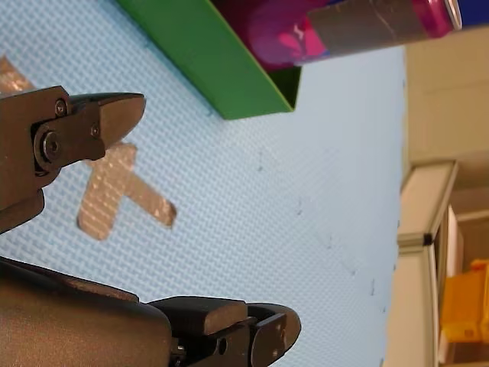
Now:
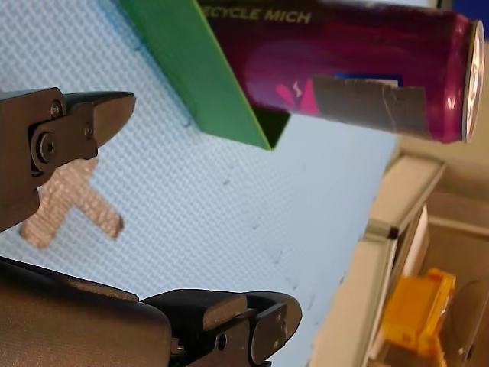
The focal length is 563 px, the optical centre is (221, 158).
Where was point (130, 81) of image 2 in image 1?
[147, 74]
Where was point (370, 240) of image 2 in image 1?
[408, 252]
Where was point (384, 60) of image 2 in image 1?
out of view
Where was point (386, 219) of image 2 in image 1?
[418, 229]
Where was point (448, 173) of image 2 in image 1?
[461, 170]
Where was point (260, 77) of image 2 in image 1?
[263, 35]
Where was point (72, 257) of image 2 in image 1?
[134, 248]
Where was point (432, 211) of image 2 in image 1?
[458, 210]
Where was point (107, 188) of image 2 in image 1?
[151, 176]
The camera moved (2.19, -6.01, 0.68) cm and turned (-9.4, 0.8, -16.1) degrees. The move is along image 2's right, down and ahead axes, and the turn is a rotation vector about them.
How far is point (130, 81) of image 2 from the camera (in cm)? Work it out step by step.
Match in image 1: (147, 74)
Lens distortion: small
With the camera's turn undone = (147, 74) rotated by (9.4, -0.8, 16.1) degrees = (176, -42)
Disparity in y = -42 - 81 = -123 px
Pixels from centre = -42 - 158 = -200 px
Depth = (focal length * move down - pixels from centre * move ahead) / disparity = (563 * (-6.01) - (-200) * 0.68) / (-123) = (-3383.63 - (-136)) / (-123) = -3247.63 / (-123) = 26.4 cm
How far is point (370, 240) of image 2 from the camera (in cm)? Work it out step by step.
Match in image 1: (408, 252)
Lens distortion: too large to triangulate
Estimated depth ~ 120.8 cm
